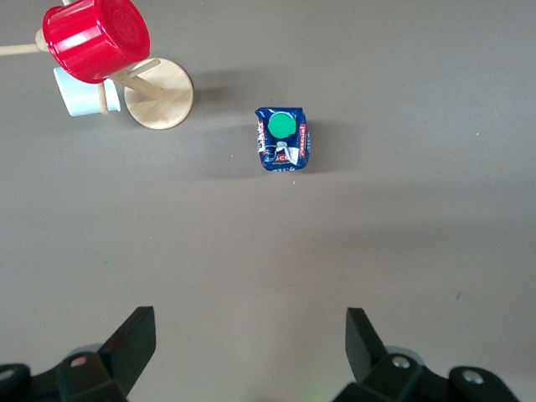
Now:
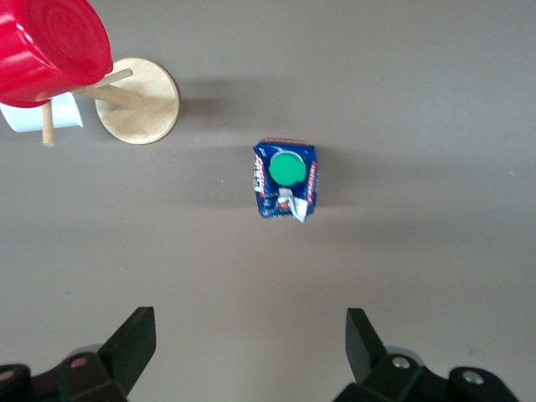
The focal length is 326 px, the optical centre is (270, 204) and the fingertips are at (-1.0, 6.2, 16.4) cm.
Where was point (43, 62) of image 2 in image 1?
[112, 45]
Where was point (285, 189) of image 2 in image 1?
[281, 141]
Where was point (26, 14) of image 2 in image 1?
[100, 12]
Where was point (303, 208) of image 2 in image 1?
[296, 154]
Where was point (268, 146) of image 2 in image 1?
[266, 109]
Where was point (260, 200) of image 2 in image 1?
[263, 157]
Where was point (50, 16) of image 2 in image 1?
[114, 14]
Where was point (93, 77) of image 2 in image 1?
[140, 56]
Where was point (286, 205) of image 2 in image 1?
[283, 155]
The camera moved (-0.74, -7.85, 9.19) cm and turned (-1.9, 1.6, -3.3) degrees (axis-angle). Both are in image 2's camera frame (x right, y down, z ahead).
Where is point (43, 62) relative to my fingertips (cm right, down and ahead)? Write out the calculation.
Same point in image 1: (112, 45)
Lens distortion: small
Corrected for the turn = (112, 45) rotated by (1.9, -1.6, 3.3) degrees = (108, 20)
Parallax in x = 108 - 43 = 65 px
Pixels from centre = 108 - 270 = -162 px
Depth = (focal length * move right - pixels from centre * move ahead) / parallax = (326 * (-0.74) - (-162) * 9.19) / 65 = (-241.24 - (-1488.78)) / 65 = 1247.54 / 65 = 19.2 cm
Right of the camera: about -13.5 cm
Down from the camera: about -8.5 cm
From the fingertips = (right, down, depth) - fingertips = (-13.5, -8.5, 19.2) - (-1.0, 6.2, 16.4) = (-12.5, -14.7, 2.8) cm
Is that point where the fingertips would close? no
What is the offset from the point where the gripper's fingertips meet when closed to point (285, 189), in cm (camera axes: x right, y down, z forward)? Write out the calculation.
Same point in image 1: (281, 141)
Lens distortion: small
Corrected for the turn = (281, 141) rotated by (1.9, -1.6, 3.3) degrees = (276, 130)
Parallax in y = 130 - 189 = -59 px
Pixels from centre = 130 - 204 = -74 px
Depth = (focal length * move down - pixels from centre * move ahead) / parallax = (326 * (-7.85) - (-74) * 9.19) / (-59) = (-2559.1 - (-680.06)) / (-59) = -1879.04 / (-59) = 31.8 cm
Right of the camera = (x - centre x) * depth / focal length = (285 - 270) * 31.8 / 326 = 1.5 cm
Down from the camera = (y - centre y) * depth / focal length = (189 - 204) * 31.8 / 326 = -1.5 cm
From the fingertips = (right, down, depth) - fingertips = (1.5, -1.5, 31.8) - (-1.0, 6.2, 16.4) = (2.5, -7.7, 15.4) cm
Is that point where the fingertips would close? no
